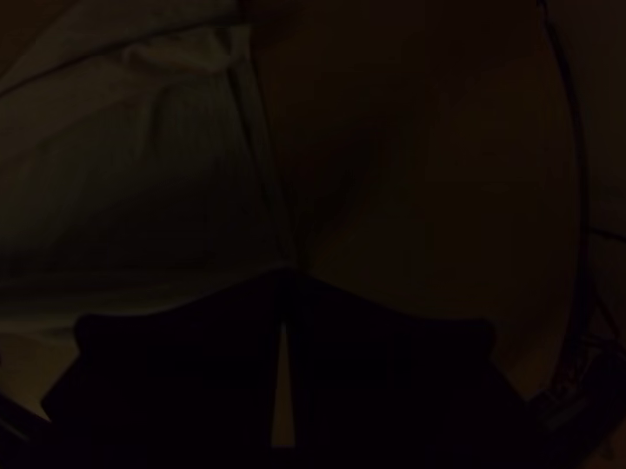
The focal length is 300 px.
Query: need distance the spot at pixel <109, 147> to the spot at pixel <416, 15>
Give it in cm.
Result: about 25 cm
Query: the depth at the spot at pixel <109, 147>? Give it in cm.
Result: about 16 cm
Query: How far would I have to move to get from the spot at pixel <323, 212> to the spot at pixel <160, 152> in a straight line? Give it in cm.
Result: about 12 cm
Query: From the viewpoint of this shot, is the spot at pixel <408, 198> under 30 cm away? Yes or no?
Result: yes
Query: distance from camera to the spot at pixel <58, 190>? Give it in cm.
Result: about 17 cm
